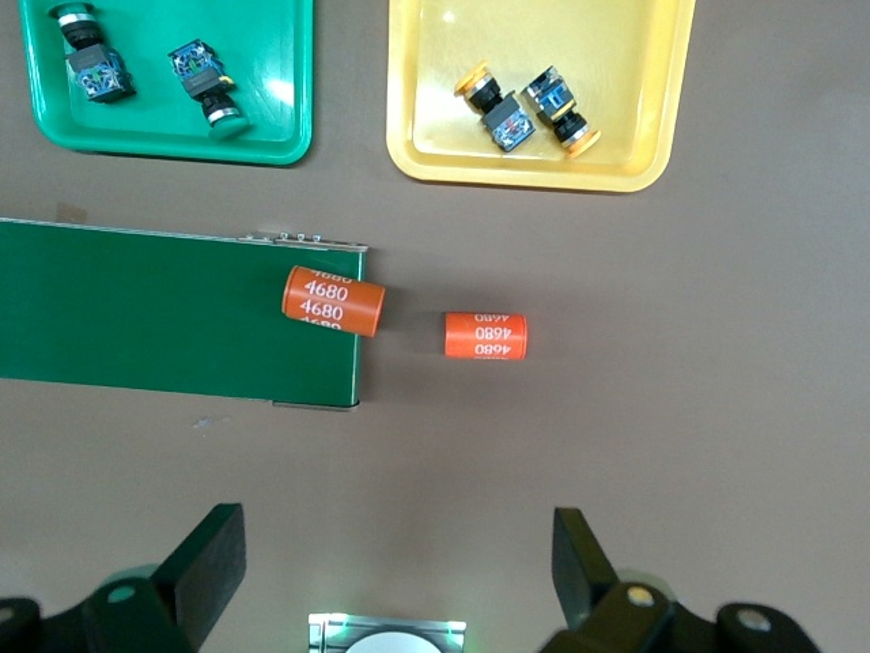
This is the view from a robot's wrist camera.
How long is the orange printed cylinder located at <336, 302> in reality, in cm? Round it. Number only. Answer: 8
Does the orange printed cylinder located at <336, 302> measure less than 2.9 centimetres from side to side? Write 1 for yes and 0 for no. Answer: 0
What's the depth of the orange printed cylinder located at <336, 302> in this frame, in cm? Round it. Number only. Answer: 46
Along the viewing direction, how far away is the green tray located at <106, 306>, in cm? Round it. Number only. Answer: 48
